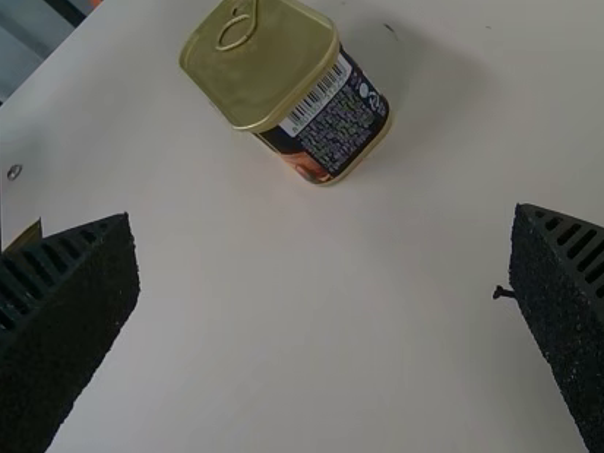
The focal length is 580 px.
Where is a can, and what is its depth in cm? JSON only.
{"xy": [266, 59], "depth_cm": 23.9}
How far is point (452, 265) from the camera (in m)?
0.200
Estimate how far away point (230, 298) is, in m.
0.253
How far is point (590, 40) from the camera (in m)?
0.214
